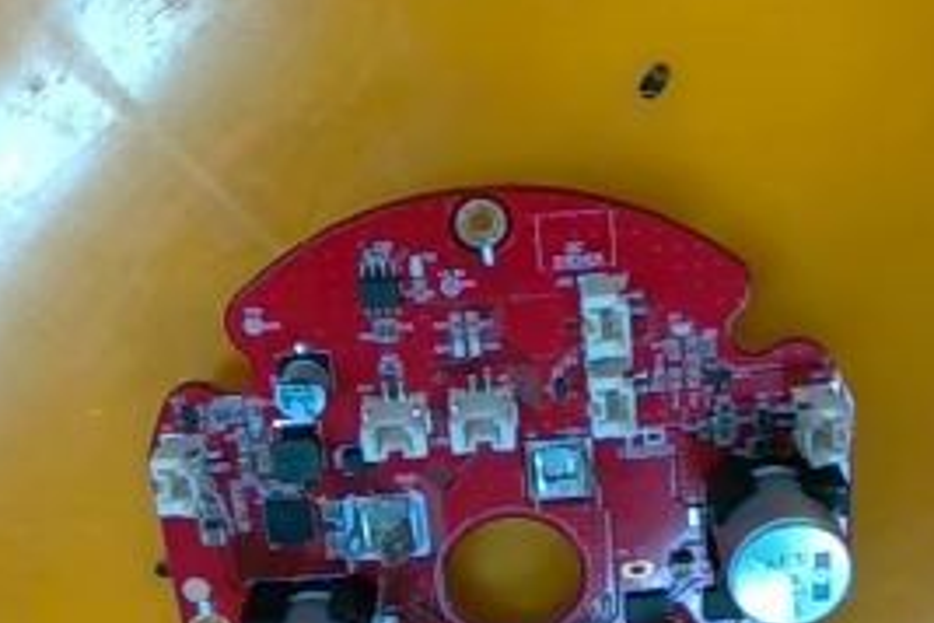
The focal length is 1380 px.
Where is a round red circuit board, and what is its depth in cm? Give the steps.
Pixel: (501, 488)
Edge pixels: (148, 464), (852, 517)
Size in the image = √((852 − 148)² + (517 − 464)²) = 706 px
Physical size ≈ 8.9 cm
Distance = focal length × physical size / size in the image = 1380 × 8.9 / 706 = 17.4 cm
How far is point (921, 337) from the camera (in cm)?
18.7
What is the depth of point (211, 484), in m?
0.179
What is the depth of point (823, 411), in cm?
17.3
